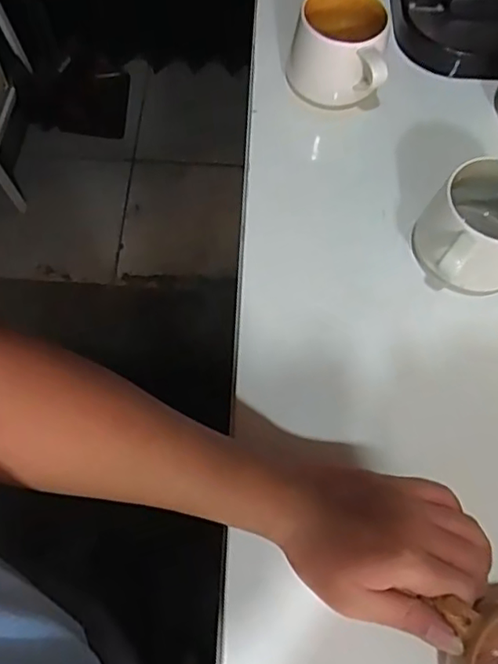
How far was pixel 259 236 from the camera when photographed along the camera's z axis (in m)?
0.51

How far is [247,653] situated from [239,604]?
2.9cm

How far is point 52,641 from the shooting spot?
0.28 m

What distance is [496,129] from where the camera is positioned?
1.865ft

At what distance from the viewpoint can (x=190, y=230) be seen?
5.398 ft

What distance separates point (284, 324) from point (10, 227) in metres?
1.44

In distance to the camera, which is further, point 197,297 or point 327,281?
point 197,297

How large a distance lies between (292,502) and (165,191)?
1418 mm

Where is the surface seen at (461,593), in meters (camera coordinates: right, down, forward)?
(0.122, 0.149, 0.354)

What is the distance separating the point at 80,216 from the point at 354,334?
54.28 inches

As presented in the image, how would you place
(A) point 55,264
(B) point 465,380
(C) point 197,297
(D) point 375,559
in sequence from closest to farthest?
(D) point 375,559 → (B) point 465,380 → (C) point 197,297 → (A) point 55,264

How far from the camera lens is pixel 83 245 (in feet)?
5.62

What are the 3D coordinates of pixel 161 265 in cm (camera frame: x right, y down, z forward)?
(-23.8, -18.2, 164.5)

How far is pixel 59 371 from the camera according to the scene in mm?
326

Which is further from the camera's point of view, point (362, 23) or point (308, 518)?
point (362, 23)

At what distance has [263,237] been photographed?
1.688 feet

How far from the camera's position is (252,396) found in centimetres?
45.6

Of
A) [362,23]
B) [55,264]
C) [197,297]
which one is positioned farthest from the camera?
[55,264]

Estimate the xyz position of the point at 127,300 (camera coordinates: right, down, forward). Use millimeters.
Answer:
(-311, -81, 1541)

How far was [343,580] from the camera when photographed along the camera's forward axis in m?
0.36

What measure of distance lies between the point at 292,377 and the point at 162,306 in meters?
1.11

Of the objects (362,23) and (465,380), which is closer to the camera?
(465,380)

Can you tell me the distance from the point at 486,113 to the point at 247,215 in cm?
25.9
